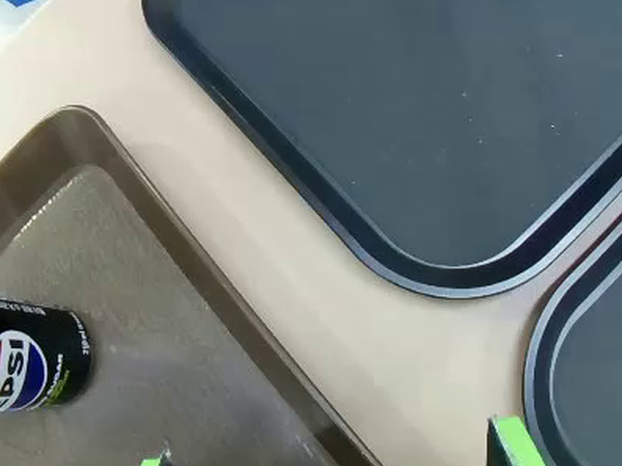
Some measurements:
In this image, which is closer: the spot at <2, 330> or the spot at <428, 270>?
Answer:
spot at <2, 330>
Camera-wise, the spot at <179, 10> or the spot at <129, 389>, which is closer?
Answer:
spot at <129, 389>
For the spot at <567, 259> and the spot at <332, 18>, whose distance to the camera is larger?
Answer:
spot at <332, 18>
